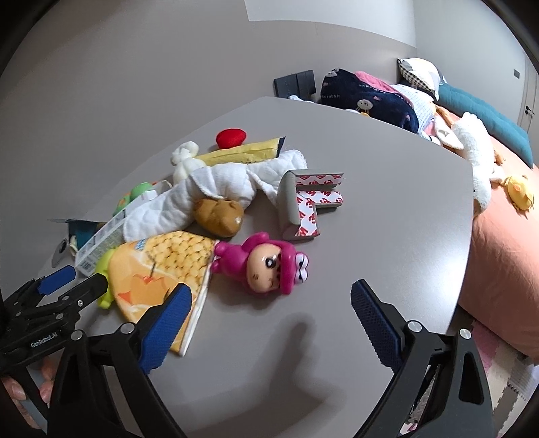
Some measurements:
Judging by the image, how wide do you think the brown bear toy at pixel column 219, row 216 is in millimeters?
The width across the brown bear toy at pixel column 219, row 216 works out to 31 millimeters.
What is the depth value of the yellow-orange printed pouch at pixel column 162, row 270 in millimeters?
Along the camera's viewing axis, the yellow-orange printed pouch at pixel column 162, row 270 is 146 millimeters out.
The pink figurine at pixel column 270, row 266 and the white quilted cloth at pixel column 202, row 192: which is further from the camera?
Between the pink figurine at pixel column 270, row 266 and the white quilted cloth at pixel column 202, row 192, the greater distance from the camera belongs to the white quilted cloth.
